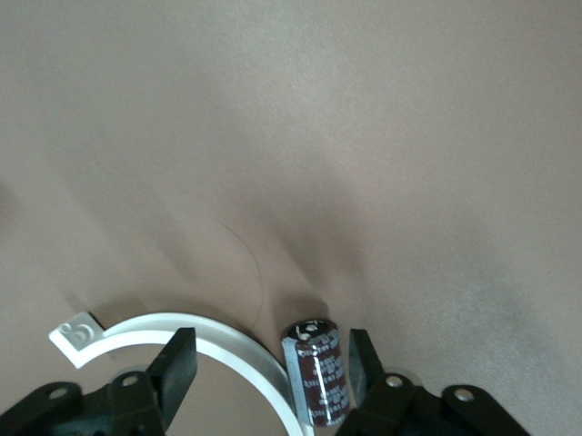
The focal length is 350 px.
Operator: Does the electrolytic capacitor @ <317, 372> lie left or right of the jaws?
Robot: right
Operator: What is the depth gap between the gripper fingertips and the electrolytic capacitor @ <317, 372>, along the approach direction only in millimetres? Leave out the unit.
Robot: 7
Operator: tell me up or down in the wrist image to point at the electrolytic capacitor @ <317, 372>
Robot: down
